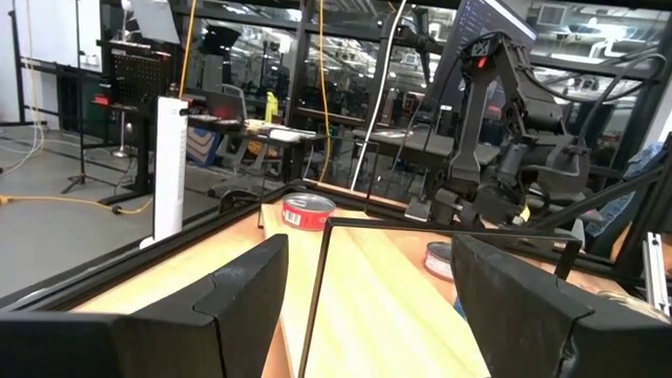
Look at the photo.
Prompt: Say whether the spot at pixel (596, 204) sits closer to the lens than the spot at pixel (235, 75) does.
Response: yes

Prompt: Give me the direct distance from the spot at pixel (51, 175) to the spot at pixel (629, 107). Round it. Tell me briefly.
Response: About 17 feet, straight-line.

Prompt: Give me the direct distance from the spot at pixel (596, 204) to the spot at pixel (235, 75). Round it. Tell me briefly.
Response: 12 feet or so.

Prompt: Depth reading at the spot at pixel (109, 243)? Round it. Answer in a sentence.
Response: The spot at pixel (109, 243) sits about 7 feet away.

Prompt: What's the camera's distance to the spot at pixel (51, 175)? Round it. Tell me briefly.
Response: 10 feet or so.

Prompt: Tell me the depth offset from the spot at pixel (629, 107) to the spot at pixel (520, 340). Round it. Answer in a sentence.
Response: My estimate is -10 feet.

